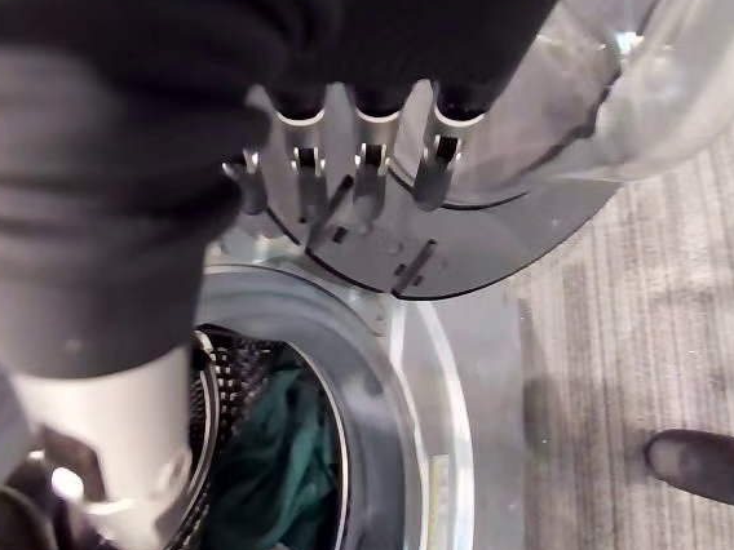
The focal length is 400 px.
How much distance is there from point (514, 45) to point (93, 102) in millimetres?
76

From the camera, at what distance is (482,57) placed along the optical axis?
0.275 feet

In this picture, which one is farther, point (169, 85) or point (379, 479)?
point (379, 479)

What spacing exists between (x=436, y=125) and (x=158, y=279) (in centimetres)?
9.8

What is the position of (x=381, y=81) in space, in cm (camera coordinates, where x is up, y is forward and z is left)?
(3.8, 8.4, -0.3)

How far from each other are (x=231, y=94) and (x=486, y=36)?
50mm

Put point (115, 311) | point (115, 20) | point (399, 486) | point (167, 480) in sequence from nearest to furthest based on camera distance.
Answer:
point (115, 20), point (115, 311), point (167, 480), point (399, 486)

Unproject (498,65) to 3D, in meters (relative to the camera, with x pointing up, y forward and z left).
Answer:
(0.044, 0.089, -0.028)

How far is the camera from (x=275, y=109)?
14.8 centimetres

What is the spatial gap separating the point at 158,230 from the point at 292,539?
46.8 cm

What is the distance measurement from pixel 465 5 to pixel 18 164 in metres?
0.073

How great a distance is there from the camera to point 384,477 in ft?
1.312

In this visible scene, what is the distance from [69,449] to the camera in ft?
0.280

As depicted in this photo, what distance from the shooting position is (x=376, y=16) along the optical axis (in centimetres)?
7.1

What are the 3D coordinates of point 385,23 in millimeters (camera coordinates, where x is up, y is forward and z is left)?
(43, 72, -3)

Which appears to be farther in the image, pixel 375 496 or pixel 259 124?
pixel 375 496

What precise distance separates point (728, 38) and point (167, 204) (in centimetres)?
26.2

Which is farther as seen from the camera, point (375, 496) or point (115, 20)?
point (375, 496)

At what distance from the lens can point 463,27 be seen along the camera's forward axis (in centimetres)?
7.8

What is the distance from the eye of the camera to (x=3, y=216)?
0.058m

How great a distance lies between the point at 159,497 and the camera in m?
0.103

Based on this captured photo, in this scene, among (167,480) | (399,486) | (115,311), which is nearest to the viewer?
(115,311)

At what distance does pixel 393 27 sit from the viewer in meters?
0.073
